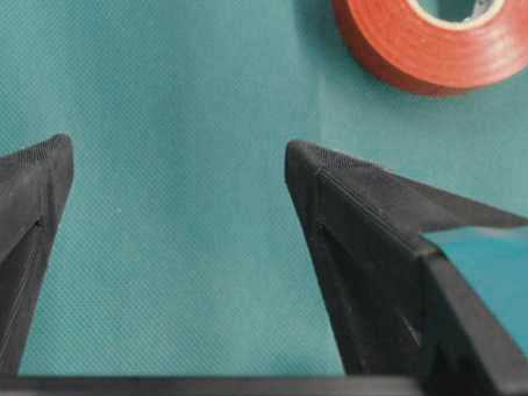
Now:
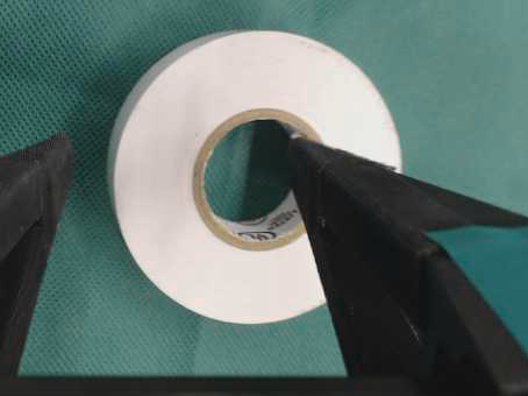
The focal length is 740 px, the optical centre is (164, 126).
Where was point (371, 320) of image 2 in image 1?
on the gripper
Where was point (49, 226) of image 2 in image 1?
on the gripper
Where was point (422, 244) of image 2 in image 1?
on the gripper
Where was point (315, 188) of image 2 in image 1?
on the gripper
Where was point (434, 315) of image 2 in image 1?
on the gripper
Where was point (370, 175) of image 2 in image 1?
on the gripper
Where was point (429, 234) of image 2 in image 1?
on the gripper
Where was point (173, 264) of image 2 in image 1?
out of view
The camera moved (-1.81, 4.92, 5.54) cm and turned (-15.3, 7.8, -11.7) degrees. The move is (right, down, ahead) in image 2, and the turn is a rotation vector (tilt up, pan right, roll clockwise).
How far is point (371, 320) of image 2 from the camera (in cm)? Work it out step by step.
In image 1: it moves with the camera, so can't triangulate
Estimated depth ≈ 12.7 cm
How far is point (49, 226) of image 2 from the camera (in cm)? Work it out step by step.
In image 1: it moves with the camera, so can't triangulate
Estimated depth ≈ 15.2 cm
